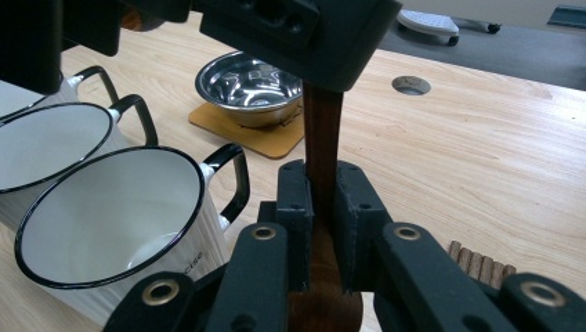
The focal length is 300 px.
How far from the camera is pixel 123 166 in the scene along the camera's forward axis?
0.180m

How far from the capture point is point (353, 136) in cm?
32.8

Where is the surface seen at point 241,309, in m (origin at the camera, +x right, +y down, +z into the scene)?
(-0.008, 0.023, 0.048)

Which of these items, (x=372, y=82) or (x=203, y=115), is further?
(x=372, y=82)

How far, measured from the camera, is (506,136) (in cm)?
31.9

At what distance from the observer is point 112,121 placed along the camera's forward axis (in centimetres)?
20.1

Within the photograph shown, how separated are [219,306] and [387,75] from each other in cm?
42.4

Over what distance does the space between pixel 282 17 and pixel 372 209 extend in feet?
0.155

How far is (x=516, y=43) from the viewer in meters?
1.749

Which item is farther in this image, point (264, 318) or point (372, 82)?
point (372, 82)

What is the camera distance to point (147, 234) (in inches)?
8.18

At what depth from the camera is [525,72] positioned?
1529 mm

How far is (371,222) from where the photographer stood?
7.3 cm

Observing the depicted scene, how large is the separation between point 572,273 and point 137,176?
0.307m

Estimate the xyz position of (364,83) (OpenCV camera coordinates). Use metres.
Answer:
(0.097, -0.111, 0.404)

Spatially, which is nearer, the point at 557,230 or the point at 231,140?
the point at 557,230

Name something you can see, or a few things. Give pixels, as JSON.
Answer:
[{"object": "dark brown wooden spoon", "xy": [321, 132]}]

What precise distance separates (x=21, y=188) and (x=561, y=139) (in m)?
0.458
